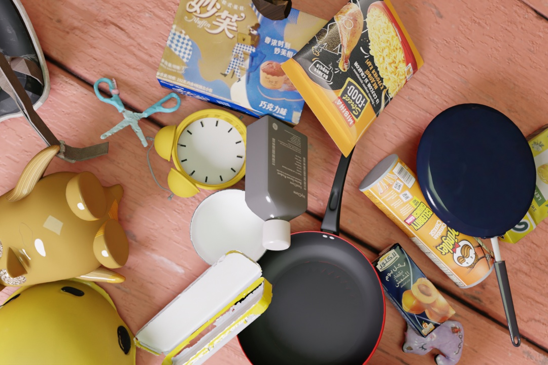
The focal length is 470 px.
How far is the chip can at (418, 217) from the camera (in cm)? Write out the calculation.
Opposite edges: (373, 168), (485, 279)
True size parallel to the image plane ~ 23.6 cm
Size in pixels = sqrt((485 - 373)**2 + (279 - 168)**2) = 158 px
Distance from the camera = focal length * true size / size in pixels = 470 * 23.6 / 158 = 70.2 cm
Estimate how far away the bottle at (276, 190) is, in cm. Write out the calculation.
Opposite edges: (274, 117), (274, 250)
True size parallel to the image plane ~ 18.0 cm
Size in pixels = 250 - 117 = 133 px
Distance from the camera = focal length * true size / size in pixels = 470 * 18.0 / 133 = 63.6 cm
